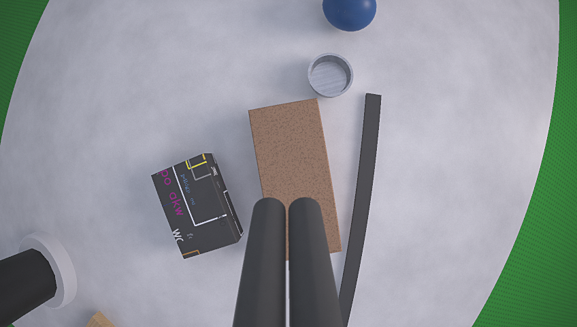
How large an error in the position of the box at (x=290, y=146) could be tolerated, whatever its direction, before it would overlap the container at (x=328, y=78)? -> Roughly 6 mm.
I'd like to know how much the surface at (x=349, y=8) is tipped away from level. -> Roughly 37°.
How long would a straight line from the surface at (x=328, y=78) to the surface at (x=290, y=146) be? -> Roughly 66 mm.
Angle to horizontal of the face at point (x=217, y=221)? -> Roughly 0°.
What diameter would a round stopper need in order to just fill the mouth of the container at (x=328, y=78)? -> Roughly 31 mm.
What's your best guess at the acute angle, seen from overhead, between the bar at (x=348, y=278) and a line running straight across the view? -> Roughly 84°.
